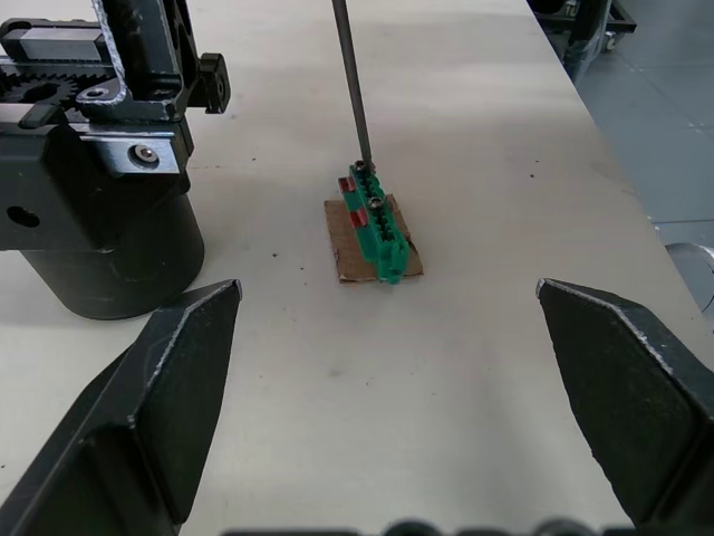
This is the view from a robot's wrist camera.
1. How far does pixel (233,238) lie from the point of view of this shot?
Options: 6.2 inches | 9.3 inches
6.2 inches
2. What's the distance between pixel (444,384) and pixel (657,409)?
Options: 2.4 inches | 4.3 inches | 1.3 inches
2.4 inches
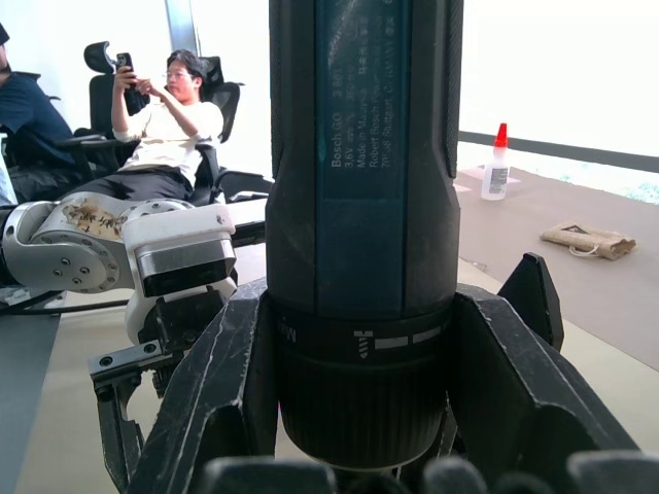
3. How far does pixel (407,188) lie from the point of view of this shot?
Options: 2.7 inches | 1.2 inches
2.7 inches
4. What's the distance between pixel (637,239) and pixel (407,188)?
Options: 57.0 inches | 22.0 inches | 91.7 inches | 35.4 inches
22.0 inches
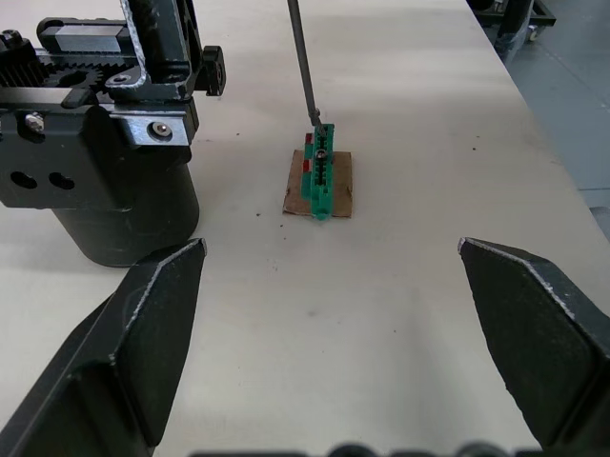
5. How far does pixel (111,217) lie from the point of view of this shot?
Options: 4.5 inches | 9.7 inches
4.5 inches
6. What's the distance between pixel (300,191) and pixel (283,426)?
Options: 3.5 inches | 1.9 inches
3.5 inches
